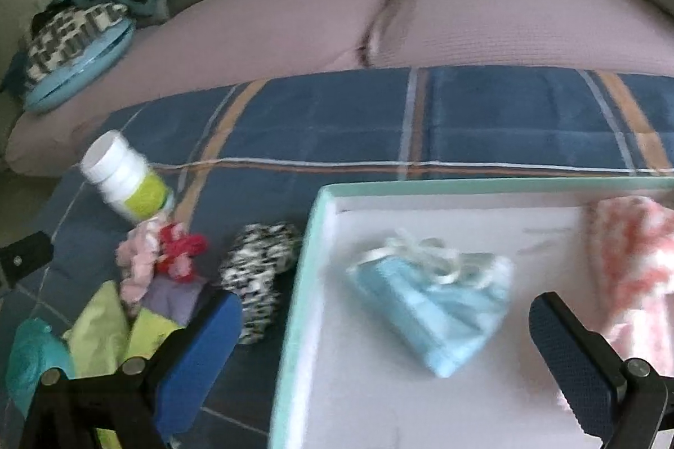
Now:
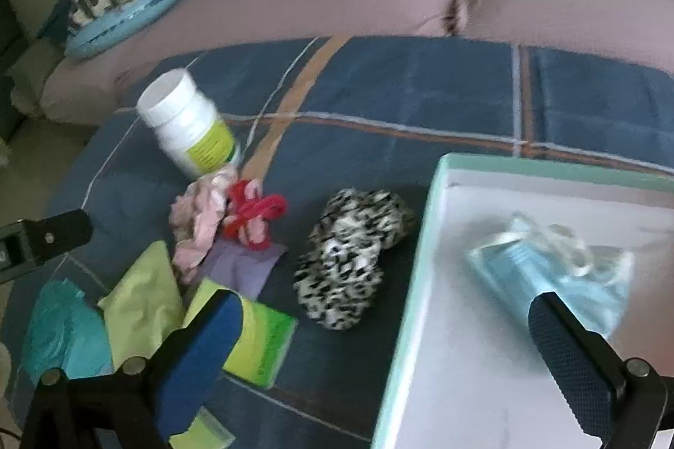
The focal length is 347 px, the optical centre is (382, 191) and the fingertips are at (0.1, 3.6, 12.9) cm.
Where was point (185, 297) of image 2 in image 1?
[132, 326]
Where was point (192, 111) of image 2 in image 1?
[126, 167]
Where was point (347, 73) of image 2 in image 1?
[260, 117]
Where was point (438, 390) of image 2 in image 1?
[332, 393]
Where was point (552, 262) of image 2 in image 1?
[421, 273]
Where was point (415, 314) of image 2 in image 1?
[303, 327]
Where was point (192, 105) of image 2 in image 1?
[125, 162]
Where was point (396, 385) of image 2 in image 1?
[289, 390]
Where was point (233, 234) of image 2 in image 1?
[165, 270]
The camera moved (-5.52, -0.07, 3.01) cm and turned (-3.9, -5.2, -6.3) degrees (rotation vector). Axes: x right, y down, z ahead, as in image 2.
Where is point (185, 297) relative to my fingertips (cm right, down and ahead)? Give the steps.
Match in image 1: (132, 326)
Lens distortion: too large to triangulate
Depth ≈ 20.6 cm
Right of the camera ≈ -13.8 cm
Down from the camera ≈ 7.4 cm
From the fingertips = (right, down, depth) − fingertips = (-13.8, 7.4, 20.6) − (0.1, 3.6, 12.9) = (-13.9, 3.8, 7.7) cm
If I closed now, would that point be between the fingertips? no
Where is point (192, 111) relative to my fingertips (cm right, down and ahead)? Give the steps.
Match in image 1: (126, 167)
Lens distortion: too large to triangulate
Depth ≈ 23.5 cm
Right of the camera ≈ -14.7 cm
Down from the camera ≈ -6.3 cm
From the fingertips = (right, down, depth) − fingertips = (-14.7, -6.3, 23.5) − (0.1, 3.6, 12.9) = (-14.8, -9.9, 10.6) cm
If I closed now, would that point be between the fingertips? no
